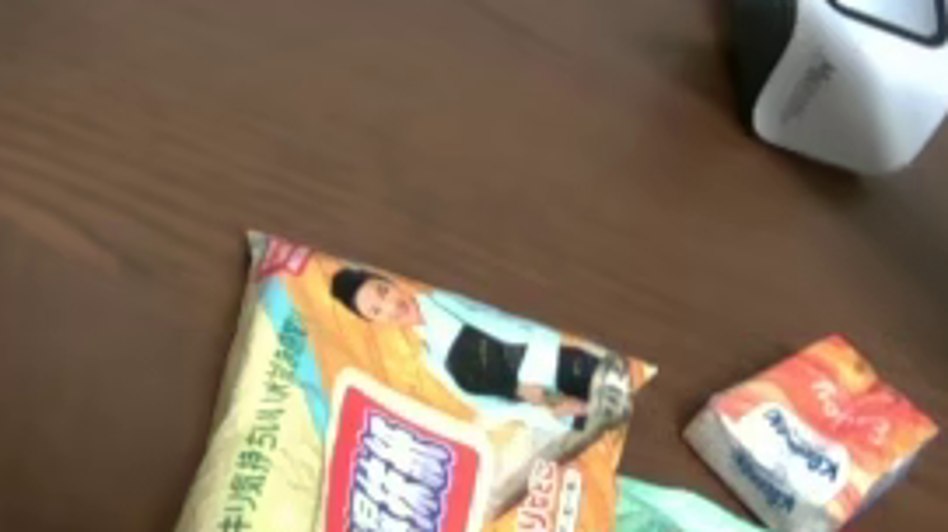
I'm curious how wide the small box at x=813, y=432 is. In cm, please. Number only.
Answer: 5.1
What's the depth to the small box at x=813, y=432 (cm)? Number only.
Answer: 35.8
